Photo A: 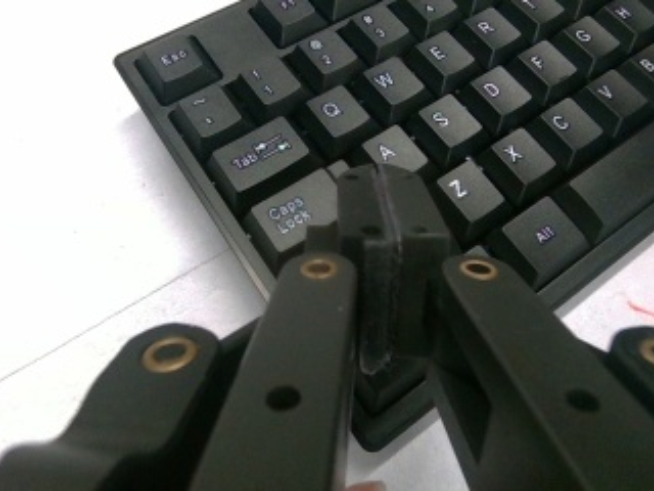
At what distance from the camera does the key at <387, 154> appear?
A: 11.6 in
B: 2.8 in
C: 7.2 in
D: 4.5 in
D
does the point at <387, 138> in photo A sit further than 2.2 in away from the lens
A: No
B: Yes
B
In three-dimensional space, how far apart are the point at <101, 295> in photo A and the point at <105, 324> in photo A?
0.3 in
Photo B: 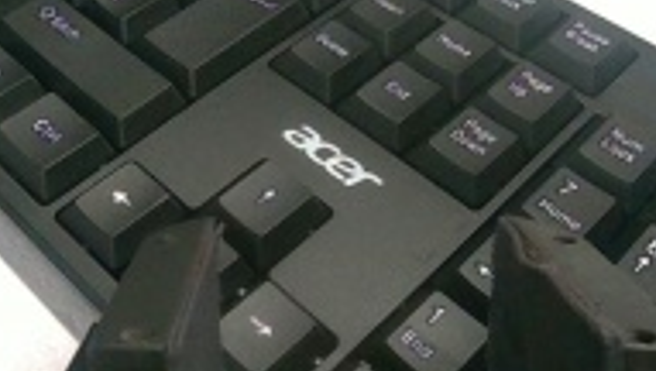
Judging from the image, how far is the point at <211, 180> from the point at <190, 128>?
0.6 in
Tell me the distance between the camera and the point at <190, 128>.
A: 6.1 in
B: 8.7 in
A
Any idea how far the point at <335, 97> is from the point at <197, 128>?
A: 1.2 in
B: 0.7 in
A
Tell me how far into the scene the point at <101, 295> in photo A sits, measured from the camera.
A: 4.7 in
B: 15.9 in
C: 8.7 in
A
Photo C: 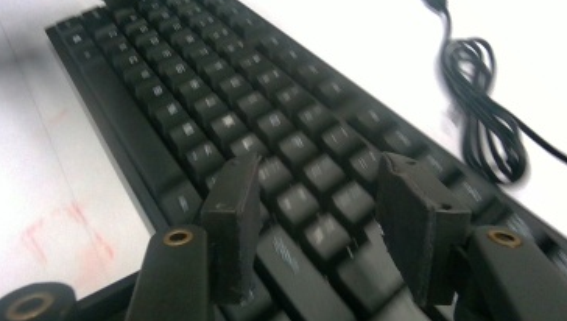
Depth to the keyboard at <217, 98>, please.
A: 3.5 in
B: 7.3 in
B
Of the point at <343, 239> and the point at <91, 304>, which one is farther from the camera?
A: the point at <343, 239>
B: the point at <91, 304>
A
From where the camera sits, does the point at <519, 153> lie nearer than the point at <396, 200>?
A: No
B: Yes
A
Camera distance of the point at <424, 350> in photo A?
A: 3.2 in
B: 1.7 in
A
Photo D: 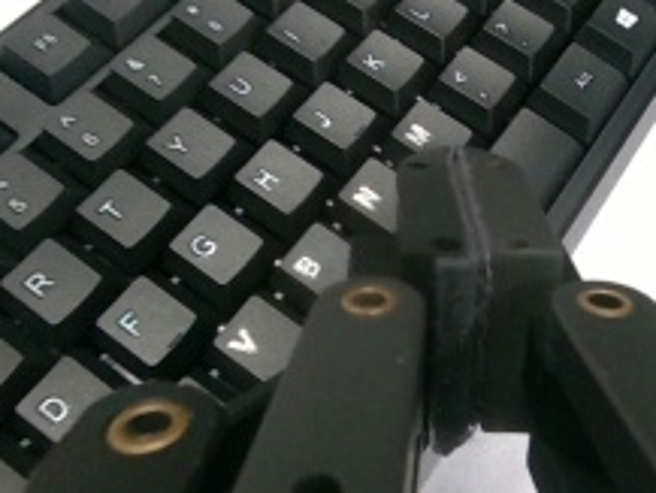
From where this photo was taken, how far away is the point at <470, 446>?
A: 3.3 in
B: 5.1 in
B
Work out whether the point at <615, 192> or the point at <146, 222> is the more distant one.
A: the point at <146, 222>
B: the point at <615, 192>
B
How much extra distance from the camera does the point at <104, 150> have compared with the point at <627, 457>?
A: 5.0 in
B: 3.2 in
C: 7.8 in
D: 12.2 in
B
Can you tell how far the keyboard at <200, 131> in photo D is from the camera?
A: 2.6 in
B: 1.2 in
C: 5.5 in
C
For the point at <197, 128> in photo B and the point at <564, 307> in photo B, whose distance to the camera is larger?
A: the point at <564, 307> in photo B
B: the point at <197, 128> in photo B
B
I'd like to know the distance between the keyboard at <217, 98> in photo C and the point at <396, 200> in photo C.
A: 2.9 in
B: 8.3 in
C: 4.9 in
C
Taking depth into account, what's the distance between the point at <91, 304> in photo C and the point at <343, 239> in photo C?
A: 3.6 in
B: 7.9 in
A
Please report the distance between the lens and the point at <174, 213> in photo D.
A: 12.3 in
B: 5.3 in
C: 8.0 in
B
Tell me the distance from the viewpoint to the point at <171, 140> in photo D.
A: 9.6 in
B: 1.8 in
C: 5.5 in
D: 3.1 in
C
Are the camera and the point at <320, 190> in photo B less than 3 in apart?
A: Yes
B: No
B
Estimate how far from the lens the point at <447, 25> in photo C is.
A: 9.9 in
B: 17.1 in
A
